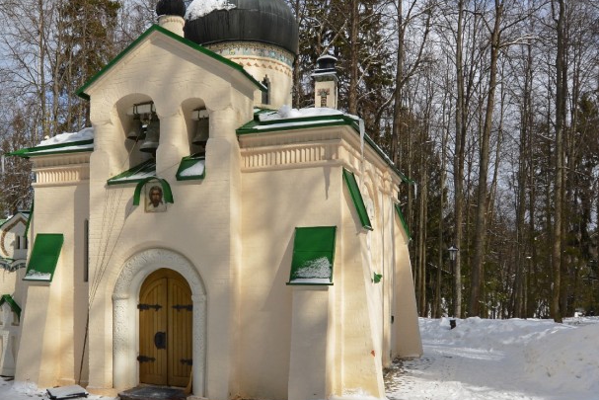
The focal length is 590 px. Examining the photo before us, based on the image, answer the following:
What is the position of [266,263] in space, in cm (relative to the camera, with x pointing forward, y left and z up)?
(1067, 61, -113)

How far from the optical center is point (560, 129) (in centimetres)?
2121

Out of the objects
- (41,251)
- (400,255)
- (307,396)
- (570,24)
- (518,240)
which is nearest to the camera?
(307,396)

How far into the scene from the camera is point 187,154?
11013 millimetres

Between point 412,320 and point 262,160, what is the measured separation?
7.80 m

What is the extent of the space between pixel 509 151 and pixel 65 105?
23597mm

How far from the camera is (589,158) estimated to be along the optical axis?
34.1 m

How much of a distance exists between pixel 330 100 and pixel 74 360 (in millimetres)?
8028

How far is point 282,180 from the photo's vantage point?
35.4 feet

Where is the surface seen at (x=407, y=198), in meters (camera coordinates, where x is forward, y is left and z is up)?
(32.49, -5.51, 0.13)

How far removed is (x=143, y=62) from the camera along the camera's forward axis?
36.5 feet

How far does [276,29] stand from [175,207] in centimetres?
566

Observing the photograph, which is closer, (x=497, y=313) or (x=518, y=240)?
(x=518, y=240)

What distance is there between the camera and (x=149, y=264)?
10.7 m

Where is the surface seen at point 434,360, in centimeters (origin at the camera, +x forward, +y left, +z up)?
(1579, -332, -402)

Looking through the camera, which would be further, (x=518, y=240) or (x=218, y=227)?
(x=518, y=240)

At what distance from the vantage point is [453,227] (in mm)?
31315

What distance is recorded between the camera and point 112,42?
24.9 meters

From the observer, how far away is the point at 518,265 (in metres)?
30.7

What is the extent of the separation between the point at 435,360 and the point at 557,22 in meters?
12.7

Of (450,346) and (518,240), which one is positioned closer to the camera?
(450,346)

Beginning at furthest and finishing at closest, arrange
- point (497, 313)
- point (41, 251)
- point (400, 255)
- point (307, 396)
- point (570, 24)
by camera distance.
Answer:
point (497, 313) > point (570, 24) > point (400, 255) > point (41, 251) > point (307, 396)

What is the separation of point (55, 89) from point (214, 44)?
1054 cm
